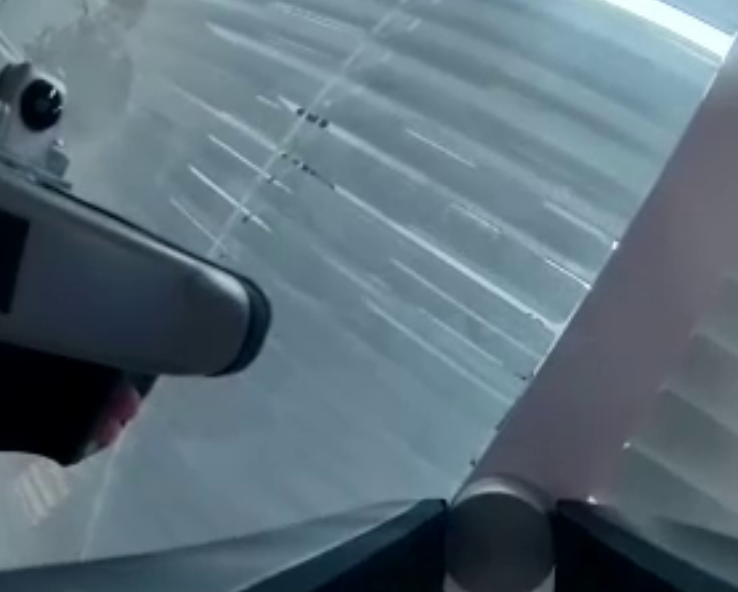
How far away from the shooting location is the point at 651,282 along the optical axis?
0.092 meters

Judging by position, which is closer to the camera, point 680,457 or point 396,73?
point 680,457

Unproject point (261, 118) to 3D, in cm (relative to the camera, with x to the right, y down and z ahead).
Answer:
(-6.1, -9.5, 21.6)

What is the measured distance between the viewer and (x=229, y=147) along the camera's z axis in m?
0.222

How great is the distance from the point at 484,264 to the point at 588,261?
0.041m

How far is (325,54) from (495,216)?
0.446 feet

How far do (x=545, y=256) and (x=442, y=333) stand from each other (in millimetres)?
51

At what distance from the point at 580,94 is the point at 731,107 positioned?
7.0cm

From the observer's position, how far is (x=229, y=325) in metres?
0.098

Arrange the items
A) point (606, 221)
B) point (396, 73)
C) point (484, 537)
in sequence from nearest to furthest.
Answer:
point (484, 537) < point (606, 221) < point (396, 73)

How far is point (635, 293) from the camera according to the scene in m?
0.094

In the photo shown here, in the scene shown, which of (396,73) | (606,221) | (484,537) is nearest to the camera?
(484,537)

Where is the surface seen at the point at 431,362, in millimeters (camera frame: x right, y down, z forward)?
(24, 26, 157)

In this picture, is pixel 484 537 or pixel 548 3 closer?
pixel 484 537

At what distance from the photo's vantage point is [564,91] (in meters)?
0.151

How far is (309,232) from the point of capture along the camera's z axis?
190mm

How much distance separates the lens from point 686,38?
0.424 ft

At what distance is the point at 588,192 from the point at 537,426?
9.8 centimetres

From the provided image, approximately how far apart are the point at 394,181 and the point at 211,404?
0.455ft

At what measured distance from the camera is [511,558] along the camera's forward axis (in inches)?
3.58

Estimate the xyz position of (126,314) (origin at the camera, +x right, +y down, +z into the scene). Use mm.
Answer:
(-54, 4, 88)

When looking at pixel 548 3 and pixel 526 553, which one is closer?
pixel 526 553

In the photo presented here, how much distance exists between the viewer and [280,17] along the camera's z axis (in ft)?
0.751
